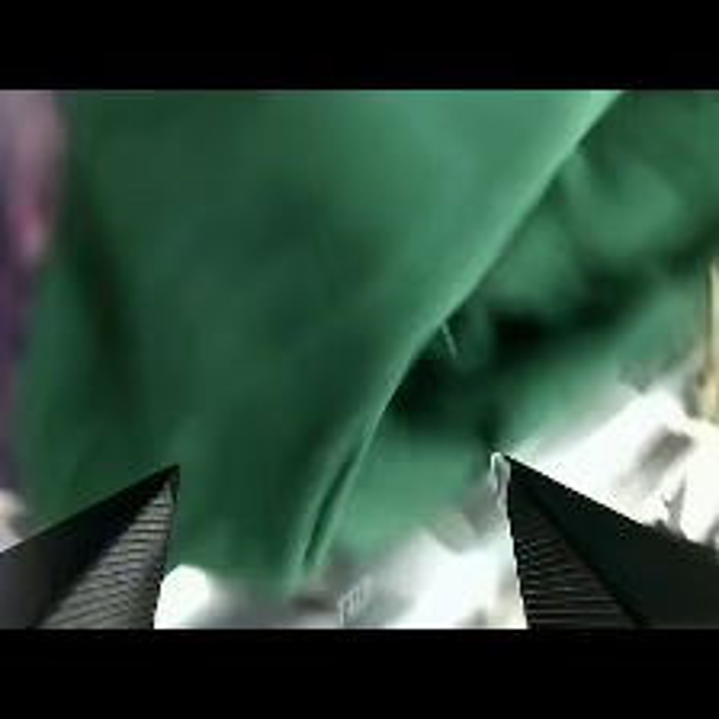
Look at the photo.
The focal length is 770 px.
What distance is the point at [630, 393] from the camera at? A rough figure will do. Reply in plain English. The point at [630, 393] lies at roughly 635 millimetres from the camera.
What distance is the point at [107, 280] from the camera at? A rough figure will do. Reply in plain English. The point at [107, 280] lies at roughly 241 millimetres from the camera.
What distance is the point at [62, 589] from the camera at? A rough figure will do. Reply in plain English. The point at [62, 589] lies at roughly 107 millimetres from the camera.
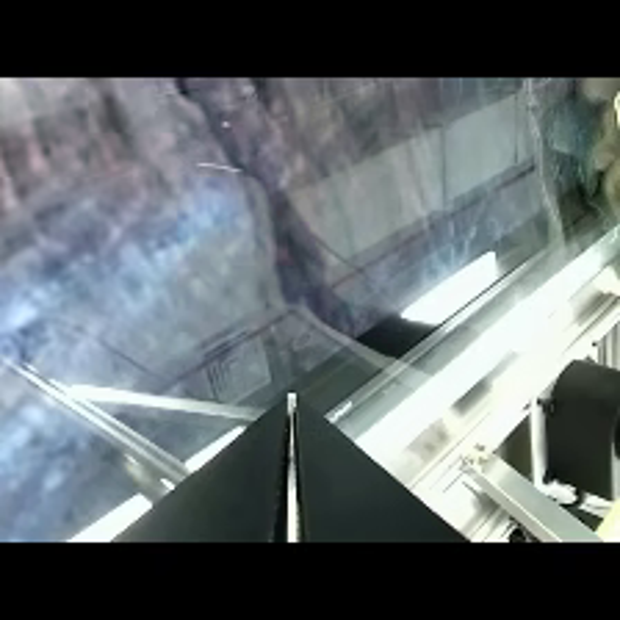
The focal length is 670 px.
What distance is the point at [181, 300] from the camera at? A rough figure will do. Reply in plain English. The point at [181, 300] lies at roughly 386 millimetres from the camera.
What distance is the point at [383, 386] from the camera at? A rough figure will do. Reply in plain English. The point at [383, 386] lies at roughly 536 millimetres from the camera.
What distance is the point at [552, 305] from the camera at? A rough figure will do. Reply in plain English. The point at [552, 305] lies at roughly 709 millimetres from the camera.
